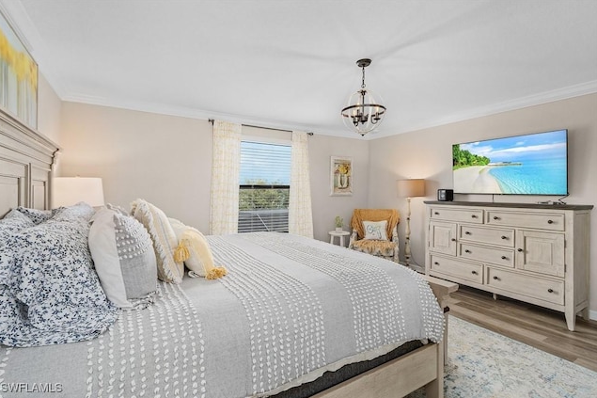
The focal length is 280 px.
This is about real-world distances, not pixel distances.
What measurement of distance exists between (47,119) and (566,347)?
525 cm

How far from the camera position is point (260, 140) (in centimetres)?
465

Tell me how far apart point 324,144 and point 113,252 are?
4.46 meters

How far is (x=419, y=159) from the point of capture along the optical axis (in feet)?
15.6

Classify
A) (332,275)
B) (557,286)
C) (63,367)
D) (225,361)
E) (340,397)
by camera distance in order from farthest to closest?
(557,286) → (332,275) → (340,397) → (225,361) → (63,367)

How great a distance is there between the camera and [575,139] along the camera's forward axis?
3126mm

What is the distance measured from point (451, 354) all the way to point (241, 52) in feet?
10.1

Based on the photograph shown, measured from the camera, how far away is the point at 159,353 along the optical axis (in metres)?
0.98

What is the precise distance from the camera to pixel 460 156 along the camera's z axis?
160 inches

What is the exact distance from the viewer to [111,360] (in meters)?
0.91

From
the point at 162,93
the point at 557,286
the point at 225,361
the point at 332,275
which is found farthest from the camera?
the point at 162,93

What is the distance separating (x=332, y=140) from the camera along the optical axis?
5.33 meters

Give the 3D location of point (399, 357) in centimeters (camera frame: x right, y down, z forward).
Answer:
(57, 90, 162)

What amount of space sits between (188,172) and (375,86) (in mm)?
2770

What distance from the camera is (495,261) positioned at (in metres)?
3.38

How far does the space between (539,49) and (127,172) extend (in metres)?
4.52

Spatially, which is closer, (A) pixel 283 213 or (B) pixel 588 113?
(B) pixel 588 113

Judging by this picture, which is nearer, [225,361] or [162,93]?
[225,361]

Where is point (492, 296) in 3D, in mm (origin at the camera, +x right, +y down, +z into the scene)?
(2474, 1250, 3626)

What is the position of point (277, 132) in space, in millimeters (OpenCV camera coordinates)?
(-351, -1126, 4771)

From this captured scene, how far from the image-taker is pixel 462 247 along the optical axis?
12.2 ft

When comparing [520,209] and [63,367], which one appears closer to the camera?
[63,367]

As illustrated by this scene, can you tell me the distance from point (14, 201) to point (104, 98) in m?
2.33
